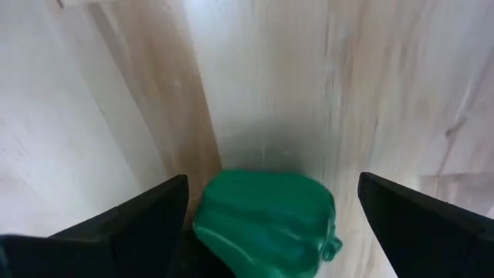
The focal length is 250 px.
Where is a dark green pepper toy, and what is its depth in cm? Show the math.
Location: (265, 222)
Opposite edges: (193, 223), (335, 223)
Apparent size = 335 - 193 = 142 px
Physical size ~ 5.4 cm
Distance = focal length * physical size / apparent size = 250 * 5.4 / 142 = 9.5 cm
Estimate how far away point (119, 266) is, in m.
0.062
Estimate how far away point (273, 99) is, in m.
0.093
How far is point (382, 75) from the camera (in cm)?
8.7
